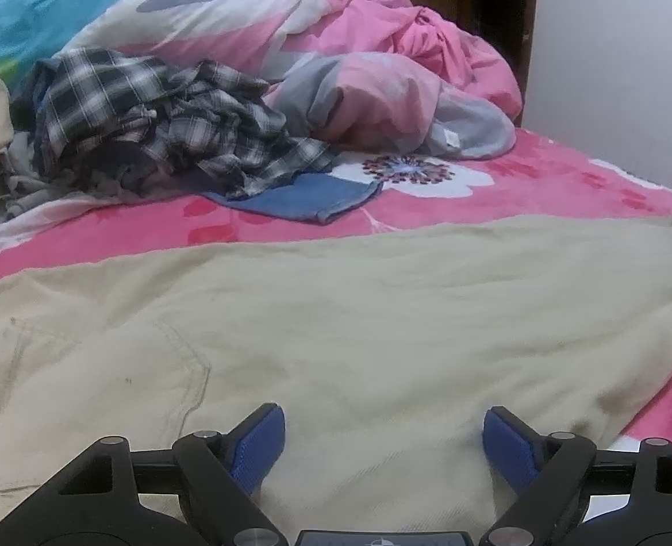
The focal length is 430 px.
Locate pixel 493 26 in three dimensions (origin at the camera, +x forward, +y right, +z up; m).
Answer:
(2.208, 0.909, 1.546)

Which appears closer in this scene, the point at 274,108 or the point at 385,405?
the point at 385,405

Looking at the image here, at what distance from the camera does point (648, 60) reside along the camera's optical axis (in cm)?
121.3

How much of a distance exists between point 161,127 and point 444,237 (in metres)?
0.346

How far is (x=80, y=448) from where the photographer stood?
145mm

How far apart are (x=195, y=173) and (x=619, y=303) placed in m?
0.453

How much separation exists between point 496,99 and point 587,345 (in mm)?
1008

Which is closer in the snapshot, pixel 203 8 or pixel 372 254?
pixel 372 254

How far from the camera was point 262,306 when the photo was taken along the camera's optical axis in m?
0.243

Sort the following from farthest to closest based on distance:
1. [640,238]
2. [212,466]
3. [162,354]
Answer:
[640,238] → [162,354] → [212,466]

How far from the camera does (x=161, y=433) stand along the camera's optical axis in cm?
15.7

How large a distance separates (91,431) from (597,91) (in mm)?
2047

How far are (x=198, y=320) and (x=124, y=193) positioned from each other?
35.2cm

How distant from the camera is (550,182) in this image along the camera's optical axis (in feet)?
1.975

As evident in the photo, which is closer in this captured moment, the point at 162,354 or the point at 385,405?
the point at 385,405

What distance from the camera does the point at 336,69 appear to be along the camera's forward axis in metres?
0.560

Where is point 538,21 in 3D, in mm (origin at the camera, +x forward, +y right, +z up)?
(1771, 989, 1338)

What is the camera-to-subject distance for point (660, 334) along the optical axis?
197mm

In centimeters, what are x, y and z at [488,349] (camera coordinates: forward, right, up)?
(20.6, 7.7, -3.8)

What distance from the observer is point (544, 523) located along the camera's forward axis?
0.057 meters

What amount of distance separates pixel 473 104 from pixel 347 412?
0.683 m

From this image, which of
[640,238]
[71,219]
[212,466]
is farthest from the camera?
[71,219]

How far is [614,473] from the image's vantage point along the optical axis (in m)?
0.073
